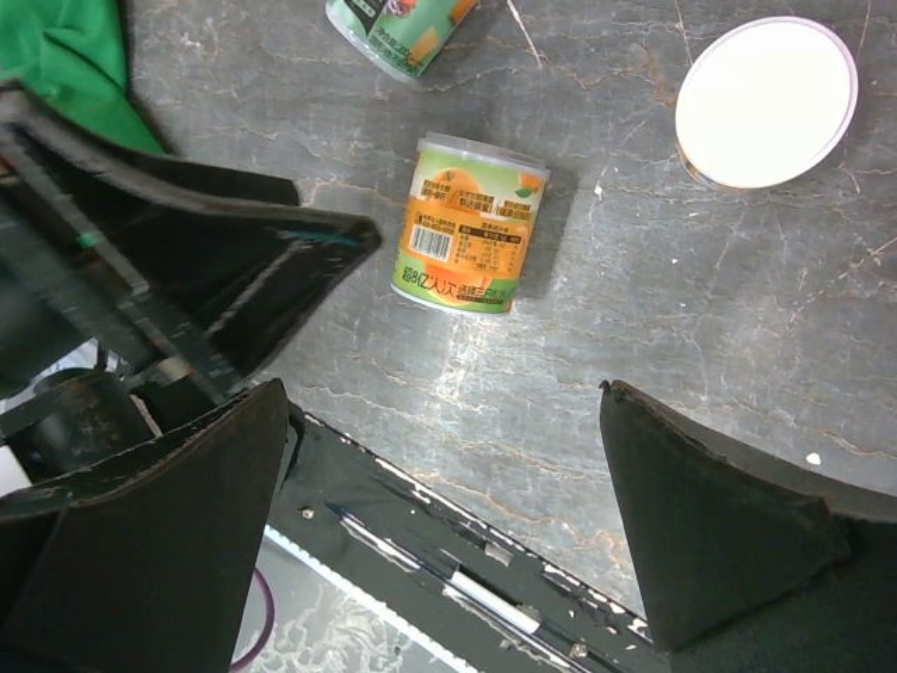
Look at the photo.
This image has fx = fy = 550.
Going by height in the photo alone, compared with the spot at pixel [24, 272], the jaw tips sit lower.
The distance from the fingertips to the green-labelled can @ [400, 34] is 23.4 cm.
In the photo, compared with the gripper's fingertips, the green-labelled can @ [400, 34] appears higher.
